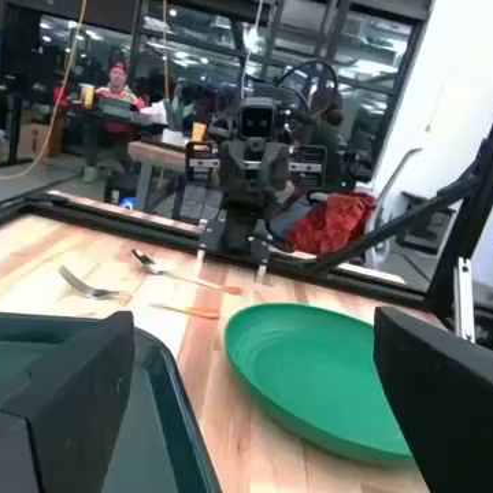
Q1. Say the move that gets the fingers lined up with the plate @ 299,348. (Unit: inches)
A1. 3.6 inches to the right and 9.0 inches down, roughly.

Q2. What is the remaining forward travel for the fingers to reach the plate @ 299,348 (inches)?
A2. Around 13.9 inches to go.

